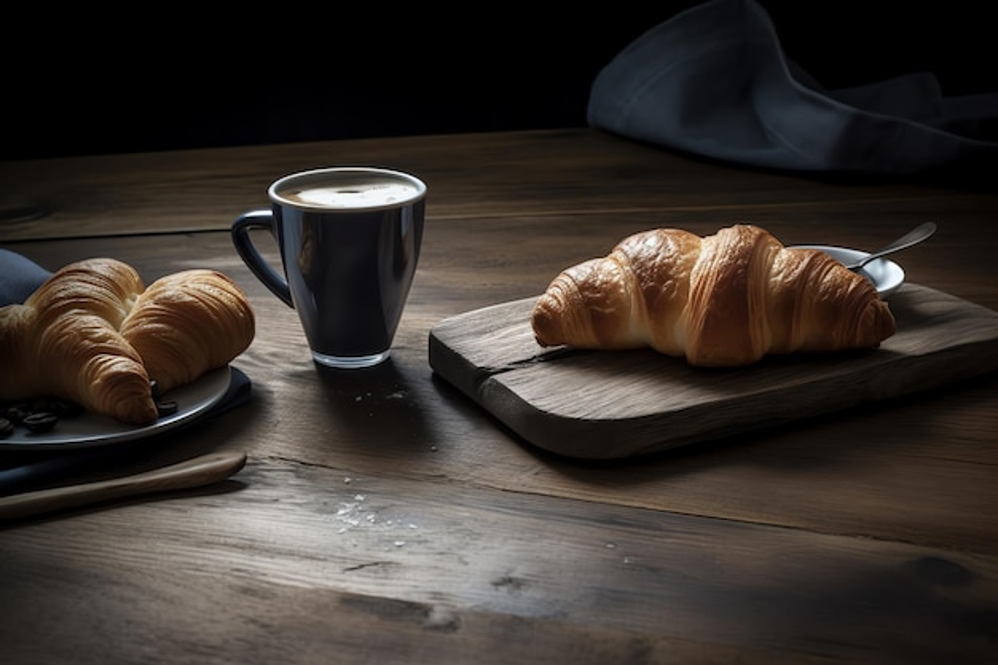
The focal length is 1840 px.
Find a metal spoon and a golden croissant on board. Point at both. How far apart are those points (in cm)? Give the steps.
Metal spoon: pixel (898, 244), depth ≈ 98.4 cm
Golden croissant on board: pixel (713, 299), depth ≈ 85.9 cm
Offset in the image plane ≈ 11.8 cm
Depth offset = 98.4 - 85.9 = 12.5 cm
Straight-line distance = sqrt(offset in the image plane^2 + depth offset^2) = sqrt(11.8^2 + 12.5^2) = 17.2 cm
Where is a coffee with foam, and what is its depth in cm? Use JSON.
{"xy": [353, 193], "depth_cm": 90.2}
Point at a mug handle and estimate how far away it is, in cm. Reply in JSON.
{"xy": [255, 255], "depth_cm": 93.5}
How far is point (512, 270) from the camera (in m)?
1.062
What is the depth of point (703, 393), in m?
0.839
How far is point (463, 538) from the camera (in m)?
0.758
